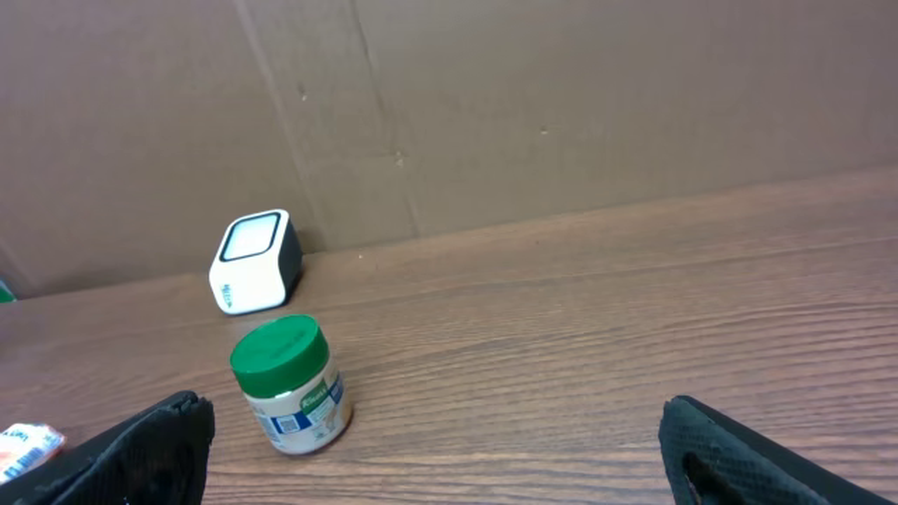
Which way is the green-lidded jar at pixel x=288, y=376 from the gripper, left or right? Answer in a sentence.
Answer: To reach the green-lidded jar at pixel x=288, y=376, the hand has to go left.
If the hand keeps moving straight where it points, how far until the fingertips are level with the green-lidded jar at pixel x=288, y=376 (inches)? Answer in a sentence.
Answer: The green-lidded jar at pixel x=288, y=376 lies ahead of the gripper tips, along the gripper axis, by 6.7 inches.
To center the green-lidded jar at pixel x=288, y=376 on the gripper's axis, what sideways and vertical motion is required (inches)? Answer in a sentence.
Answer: To center the green-lidded jar at pixel x=288, y=376 on the tool axis, the gripper moves 4.2 inches to the left and 5.2 inches down.
